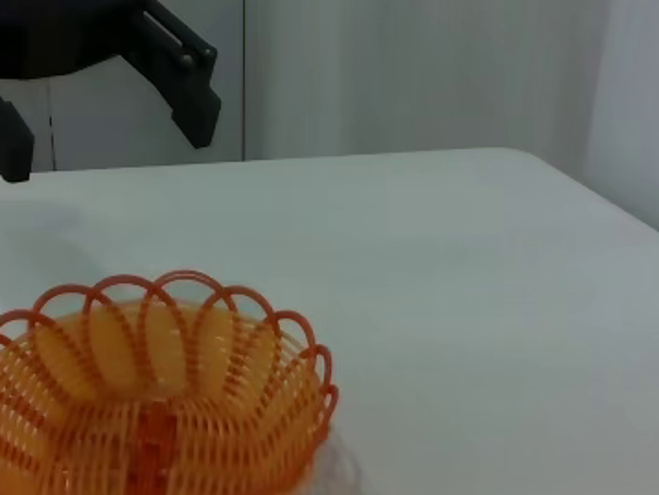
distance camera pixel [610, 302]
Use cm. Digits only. 65.3
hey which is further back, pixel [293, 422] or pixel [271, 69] pixel [271, 69]
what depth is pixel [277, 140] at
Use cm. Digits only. 171.0
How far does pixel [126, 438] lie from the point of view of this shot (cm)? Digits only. 46.8
